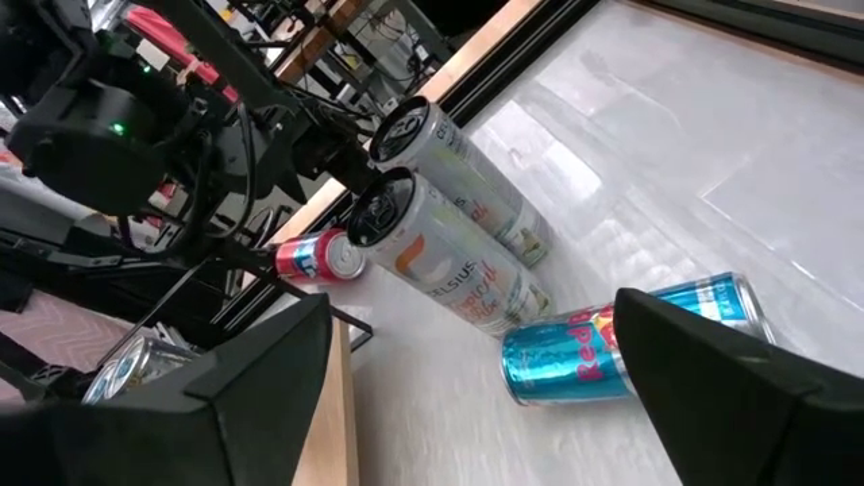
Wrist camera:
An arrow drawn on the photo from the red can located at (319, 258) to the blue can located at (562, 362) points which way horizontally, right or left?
right

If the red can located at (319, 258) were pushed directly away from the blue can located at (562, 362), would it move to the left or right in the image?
left

